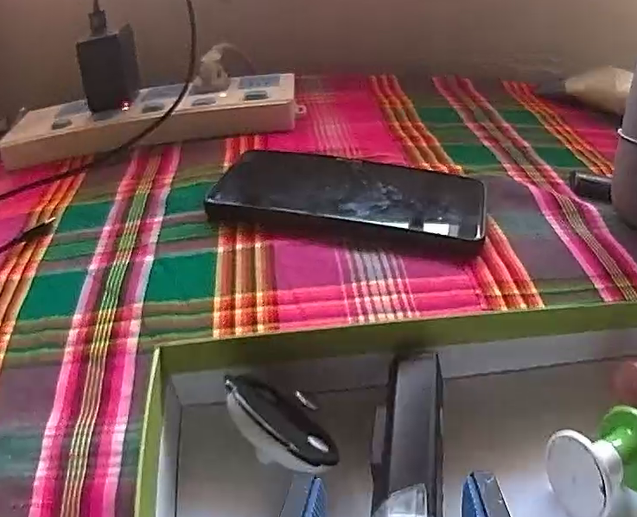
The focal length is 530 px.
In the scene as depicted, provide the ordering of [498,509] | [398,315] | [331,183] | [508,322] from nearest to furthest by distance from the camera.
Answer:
[498,509] → [508,322] → [398,315] → [331,183]

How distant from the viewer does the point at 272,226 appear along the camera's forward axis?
29.7 centimetres

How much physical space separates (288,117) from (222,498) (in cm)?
30.2

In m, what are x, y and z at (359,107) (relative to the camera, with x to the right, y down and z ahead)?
(0.032, -0.132, 0.449)

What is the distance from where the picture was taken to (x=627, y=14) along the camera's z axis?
49.3 cm

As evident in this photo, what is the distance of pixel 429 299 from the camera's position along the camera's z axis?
24.8 centimetres

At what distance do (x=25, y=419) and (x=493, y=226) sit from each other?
0.872 ft

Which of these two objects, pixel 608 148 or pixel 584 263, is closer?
pixel 584 263

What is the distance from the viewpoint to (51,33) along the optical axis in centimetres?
48.0

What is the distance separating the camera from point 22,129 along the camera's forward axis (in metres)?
0.41

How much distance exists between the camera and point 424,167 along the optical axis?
0.36 m

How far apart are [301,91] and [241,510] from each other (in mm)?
403

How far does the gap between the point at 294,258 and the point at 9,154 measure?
0.967ft

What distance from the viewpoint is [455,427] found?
0.19m

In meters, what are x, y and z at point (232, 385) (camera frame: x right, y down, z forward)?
(-0.028, 0.040, 0.167)

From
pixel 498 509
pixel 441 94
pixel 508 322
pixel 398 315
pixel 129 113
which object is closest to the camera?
pixel 498 509

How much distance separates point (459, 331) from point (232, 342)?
83 millimetres

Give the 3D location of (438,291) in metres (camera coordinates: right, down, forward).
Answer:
(0.058, 0.015, 0.252)

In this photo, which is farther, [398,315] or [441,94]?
[441,94]

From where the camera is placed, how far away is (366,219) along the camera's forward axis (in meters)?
0.28

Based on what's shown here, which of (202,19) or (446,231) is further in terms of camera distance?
(202,19)

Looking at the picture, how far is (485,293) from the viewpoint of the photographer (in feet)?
0.82

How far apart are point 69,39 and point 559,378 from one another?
54.5 cm
